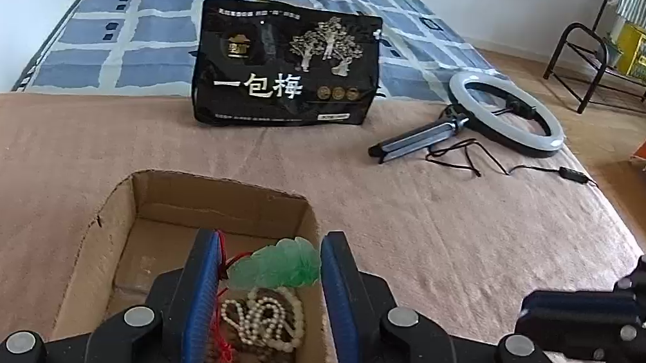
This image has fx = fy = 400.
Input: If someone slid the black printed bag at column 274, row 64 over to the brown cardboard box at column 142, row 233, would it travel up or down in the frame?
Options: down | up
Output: down
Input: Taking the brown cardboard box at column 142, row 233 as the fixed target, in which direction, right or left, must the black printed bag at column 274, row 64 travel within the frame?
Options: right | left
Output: left
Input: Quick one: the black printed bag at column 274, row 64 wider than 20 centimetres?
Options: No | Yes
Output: No
